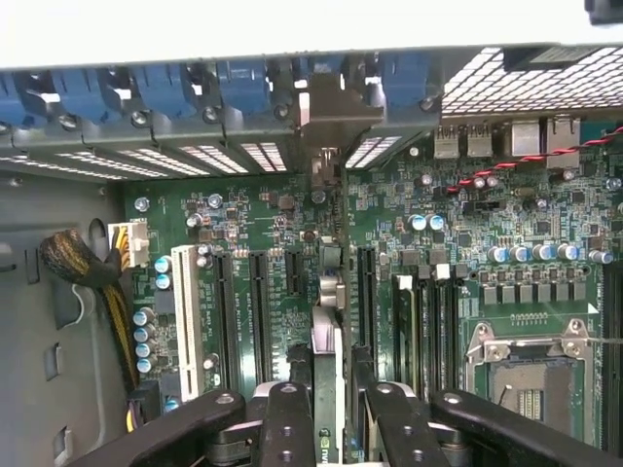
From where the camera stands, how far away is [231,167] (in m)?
0.181

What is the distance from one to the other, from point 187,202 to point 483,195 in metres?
0.167

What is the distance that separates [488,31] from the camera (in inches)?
2.64

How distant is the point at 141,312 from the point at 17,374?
0.243ft

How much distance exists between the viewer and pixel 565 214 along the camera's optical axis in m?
0.219

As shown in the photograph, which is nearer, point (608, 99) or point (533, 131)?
point (608, 99)

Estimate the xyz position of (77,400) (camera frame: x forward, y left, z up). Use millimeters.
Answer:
(177, 109, -76)

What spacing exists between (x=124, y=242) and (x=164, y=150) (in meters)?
0.083

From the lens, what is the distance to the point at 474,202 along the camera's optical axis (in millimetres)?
214

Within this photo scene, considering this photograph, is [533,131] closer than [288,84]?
No

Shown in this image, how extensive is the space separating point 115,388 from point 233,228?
109 millimetres

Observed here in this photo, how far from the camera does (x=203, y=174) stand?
203 millimetres

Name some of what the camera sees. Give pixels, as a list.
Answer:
- gpu (330, 321)

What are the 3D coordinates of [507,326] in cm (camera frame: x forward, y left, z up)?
(22.2, -11.5, -5.1)

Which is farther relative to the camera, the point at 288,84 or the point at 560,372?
the point at 560,372

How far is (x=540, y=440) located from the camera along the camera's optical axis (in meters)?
0.080

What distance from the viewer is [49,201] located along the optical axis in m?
0.163

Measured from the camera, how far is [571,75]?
0.433 ft
